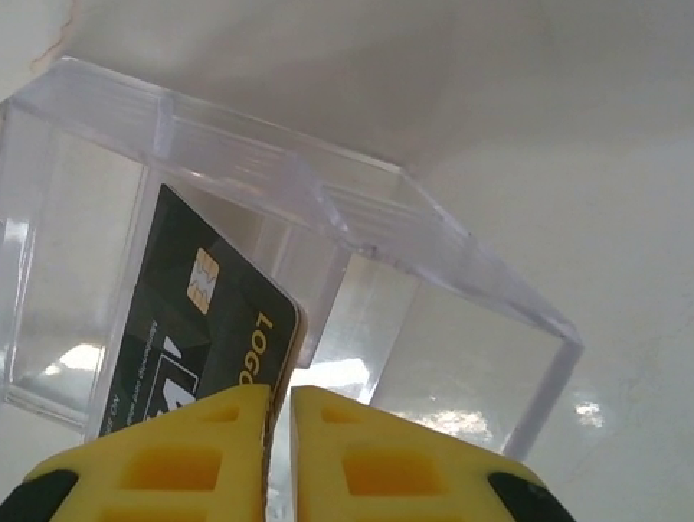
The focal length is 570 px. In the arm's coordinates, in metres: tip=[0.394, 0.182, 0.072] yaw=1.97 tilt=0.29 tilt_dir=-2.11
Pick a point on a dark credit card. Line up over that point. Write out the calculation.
Dark credit card: pixel (212, 326)
Spot straight below the gripper: (317, 287)
Offset right in the image ~ -0.016 m
Offset up in the image ~ 0.007 m (measured parallel to the ground, though from here the point appears below the landing spot)
Image right, in the arm's axes = (cos(yaw), sin(yaw)) = (cos(1.97), sin(1.97)) = (-0.389, 0.921)
Image up, in the arm's axes = (-sin(yaw), cos(yaw)) = (-0.921, -0.389)
Move = offset right * image right + offset up * image up = -0.016 * (-0.389, 0.921) + 0.007 * (-0.921, -0.389) = (0.000, -0.017) m
Target = tip + move = (0.394, 0.182) + (0.000, -0.017) = (0.394, 0.165) m
Distance to move = sqrt(0.000**2 + (-0.017)**2) = 0.017 m
Lined up to begin with (within 0.02 m)? 0.017 < 0.02, so yes
